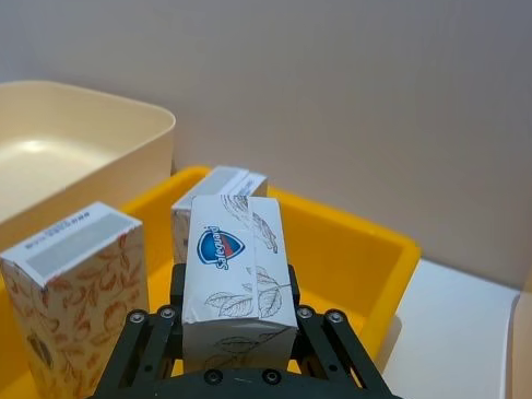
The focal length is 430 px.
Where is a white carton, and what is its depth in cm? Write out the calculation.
Location: (240, 323)
Edge pixels: (185, 283), (290, 281)
Apparent size = √((290 - 185)² + (283 - 281)²) = 105 px
Real size ≈ 3.5 cm
Distance from the camera = focal length × real size / apparent size = 430 × 3.5 / 105 = 14.3 cm
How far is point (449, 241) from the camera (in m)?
0.353
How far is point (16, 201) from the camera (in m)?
0.427
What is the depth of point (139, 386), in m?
0.118
